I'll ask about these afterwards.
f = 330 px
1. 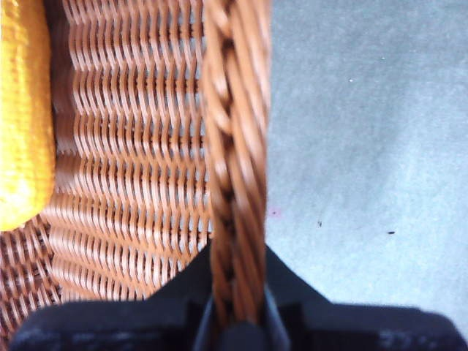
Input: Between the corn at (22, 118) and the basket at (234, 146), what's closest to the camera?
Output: the basket
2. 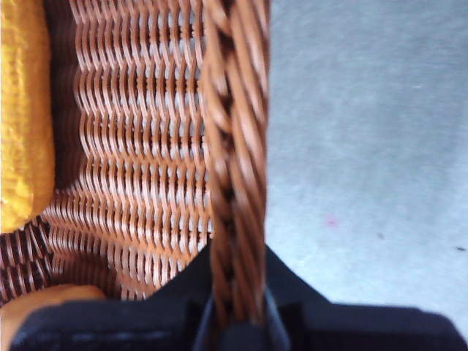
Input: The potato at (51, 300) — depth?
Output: 20.7 centimetres
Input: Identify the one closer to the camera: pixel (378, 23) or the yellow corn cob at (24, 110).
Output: the yellow corn cob at (24, 110)
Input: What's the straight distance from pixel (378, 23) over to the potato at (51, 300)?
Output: 29.4 centimetres
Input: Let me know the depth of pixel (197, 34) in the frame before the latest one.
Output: 16.2 centimetres
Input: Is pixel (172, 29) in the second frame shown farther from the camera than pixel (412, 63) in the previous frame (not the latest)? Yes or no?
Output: no
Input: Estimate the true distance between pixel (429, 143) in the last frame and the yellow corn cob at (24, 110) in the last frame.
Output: 26.8 centimetres
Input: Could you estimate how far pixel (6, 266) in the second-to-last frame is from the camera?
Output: 22.4 centimetres
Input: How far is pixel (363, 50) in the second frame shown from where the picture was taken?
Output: 25.3 centimetres
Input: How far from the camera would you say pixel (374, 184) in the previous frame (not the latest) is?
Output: 26.3 centimetres
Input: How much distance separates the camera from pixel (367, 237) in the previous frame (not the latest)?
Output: 27.0 centimetres
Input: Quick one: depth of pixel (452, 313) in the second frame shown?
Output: 25.1 centimetres
